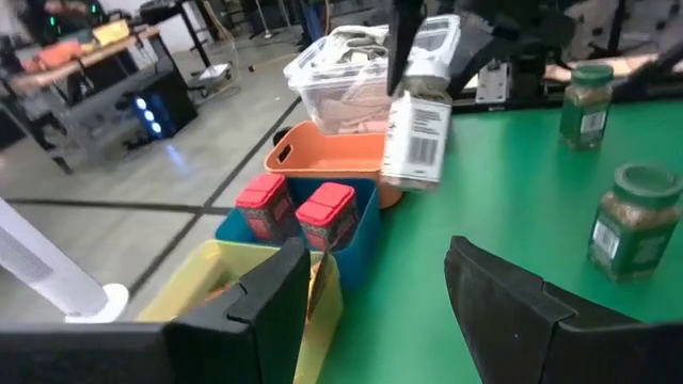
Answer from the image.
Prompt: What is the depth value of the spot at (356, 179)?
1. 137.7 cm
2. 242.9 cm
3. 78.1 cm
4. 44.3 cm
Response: 4

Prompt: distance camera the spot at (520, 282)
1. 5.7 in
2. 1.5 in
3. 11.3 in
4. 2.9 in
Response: 4

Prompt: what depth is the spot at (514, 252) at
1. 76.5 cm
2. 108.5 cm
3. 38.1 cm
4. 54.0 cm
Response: 3

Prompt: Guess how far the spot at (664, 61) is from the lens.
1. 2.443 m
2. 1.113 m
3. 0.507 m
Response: 3

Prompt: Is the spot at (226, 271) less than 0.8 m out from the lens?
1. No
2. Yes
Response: 2

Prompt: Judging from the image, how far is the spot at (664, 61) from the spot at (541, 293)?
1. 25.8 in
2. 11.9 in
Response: 1

